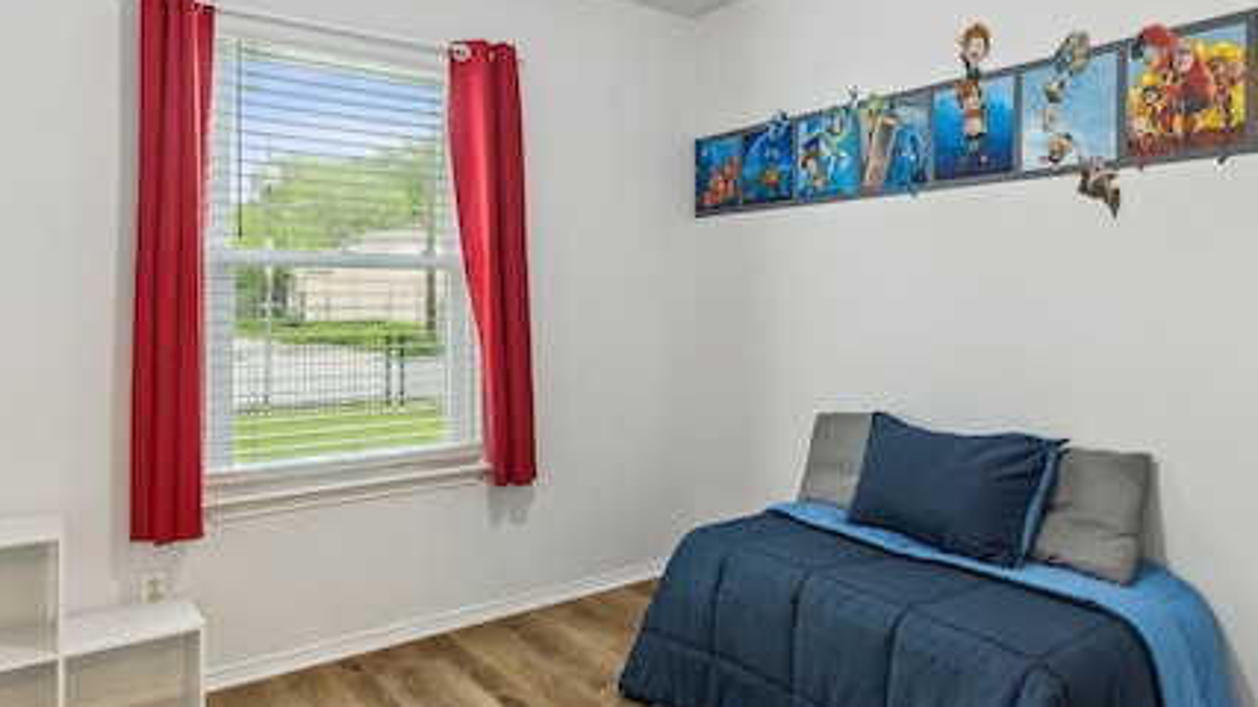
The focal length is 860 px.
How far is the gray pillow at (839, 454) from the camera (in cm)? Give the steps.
Edges: (845, 411), (825, 505)
Physical size: about 35.0 cm
Apparent size = sqrt((845 - 825)^2 + (505 - 411)^2) = 96 px
Distance = focal length * physical size / apparent size = 860 * 35.0 / 96 = 313.5 cm
